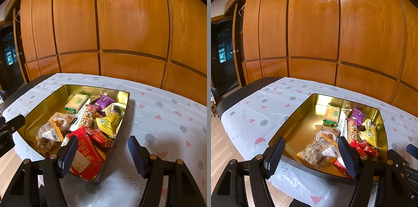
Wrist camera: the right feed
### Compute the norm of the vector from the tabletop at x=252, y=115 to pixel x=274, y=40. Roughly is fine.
Best guess: 25 inches.

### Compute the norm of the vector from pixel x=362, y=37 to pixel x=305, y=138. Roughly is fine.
Best guess: 22 inches.

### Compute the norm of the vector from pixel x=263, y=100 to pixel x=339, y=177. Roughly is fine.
Best guess: 18 inches.

